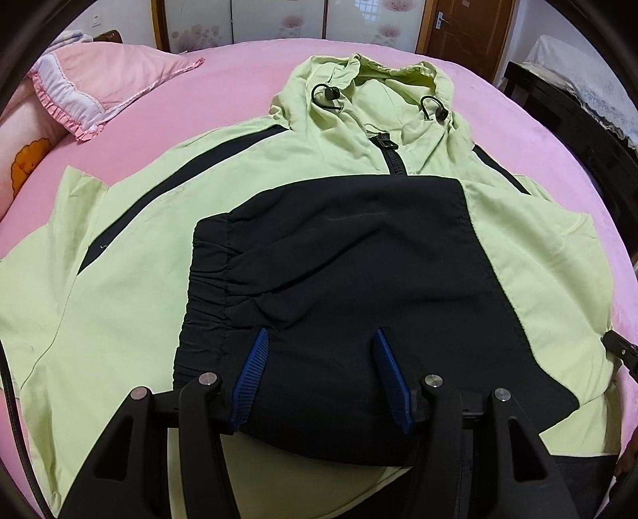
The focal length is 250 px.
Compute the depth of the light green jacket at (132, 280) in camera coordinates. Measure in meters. Around 0.115 meters.
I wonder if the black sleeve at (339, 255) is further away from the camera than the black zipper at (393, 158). No.
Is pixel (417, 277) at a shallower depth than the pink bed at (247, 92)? Yes.
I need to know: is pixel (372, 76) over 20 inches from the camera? No.
